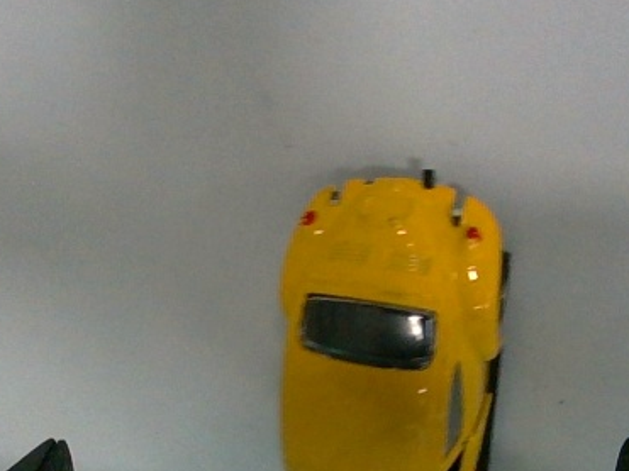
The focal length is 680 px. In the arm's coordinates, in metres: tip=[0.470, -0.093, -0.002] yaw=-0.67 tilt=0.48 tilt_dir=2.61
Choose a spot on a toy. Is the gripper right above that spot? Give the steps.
Toy: at (392, 378)
Going straight down, the gripper lands at: (394, 342)
Gap right in the image ≈ 0.001 m
Gap up in the image ≈ -0.007 m
Image right, in the arm's axes = (cos(yaw), sin(yaw)) = (cos(-0.67), sin(-0.67)) = (0.784, -0.621)
Image up, in the arm's axes = (-sin(yaw), cos(yaw)) = (0.621, 0.784)
Move = gap right × image right + gap up × image up = 0.001 × (0.784, -0.621) + (-0.007) × (0.621, 0.784) = (-0.004, -0.006) m
Goal = tip + move = (0.470, -0.093) + (-0.004, -0.006) = (0.466, -0.099) m
Length of the move = √((-0.004)² + (-0.006)²) = 0.007 m
Lined up (within 0.02 m)? 0.007 < 0.02, so yes
